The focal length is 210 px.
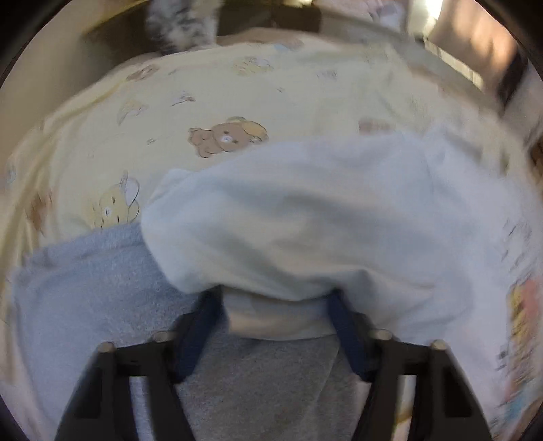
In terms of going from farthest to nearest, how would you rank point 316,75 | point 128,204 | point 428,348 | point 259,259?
point 316,75
point 128,204
point 259,259
point 428,348

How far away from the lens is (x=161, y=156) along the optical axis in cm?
17.3

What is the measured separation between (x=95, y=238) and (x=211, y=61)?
29.7 cm

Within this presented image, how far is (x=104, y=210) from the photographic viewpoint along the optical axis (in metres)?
0.153

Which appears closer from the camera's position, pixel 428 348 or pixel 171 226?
pixel 428 348

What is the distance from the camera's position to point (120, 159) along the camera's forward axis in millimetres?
171

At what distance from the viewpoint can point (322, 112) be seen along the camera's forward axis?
0.195m

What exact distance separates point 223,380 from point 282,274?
7.8 centimetres

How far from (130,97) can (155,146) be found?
14.8 cm

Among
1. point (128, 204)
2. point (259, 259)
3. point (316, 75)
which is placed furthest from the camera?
point (316, 75)

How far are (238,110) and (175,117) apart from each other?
0.071 metres

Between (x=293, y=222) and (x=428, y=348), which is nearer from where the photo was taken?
(x=428, y=348)

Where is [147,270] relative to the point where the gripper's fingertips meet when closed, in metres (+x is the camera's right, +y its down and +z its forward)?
(-0.090, -0.010, 0.001)

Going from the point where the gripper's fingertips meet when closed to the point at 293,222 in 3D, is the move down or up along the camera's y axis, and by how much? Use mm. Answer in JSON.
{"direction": "up", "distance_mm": 42}

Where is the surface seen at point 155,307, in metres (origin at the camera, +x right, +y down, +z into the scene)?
(-0.077, 0.048, 0.119)

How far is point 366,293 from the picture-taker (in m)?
0.117

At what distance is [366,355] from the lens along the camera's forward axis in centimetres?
6.5

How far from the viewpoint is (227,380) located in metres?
0.105

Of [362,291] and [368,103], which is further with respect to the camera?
[368,103]

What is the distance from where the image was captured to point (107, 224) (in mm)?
149

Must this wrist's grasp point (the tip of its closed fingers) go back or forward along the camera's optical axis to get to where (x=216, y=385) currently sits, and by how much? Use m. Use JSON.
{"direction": "back", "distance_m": 0.028}

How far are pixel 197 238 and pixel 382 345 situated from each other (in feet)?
0.343

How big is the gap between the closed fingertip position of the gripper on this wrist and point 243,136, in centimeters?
14.2

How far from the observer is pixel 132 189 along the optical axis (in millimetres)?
162

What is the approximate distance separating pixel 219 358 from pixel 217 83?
28.7 centimetres

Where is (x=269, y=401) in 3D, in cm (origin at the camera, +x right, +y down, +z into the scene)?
(-0.1, 10.3, 10.0)

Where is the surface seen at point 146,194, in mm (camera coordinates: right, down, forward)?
(-111, -37, 161)
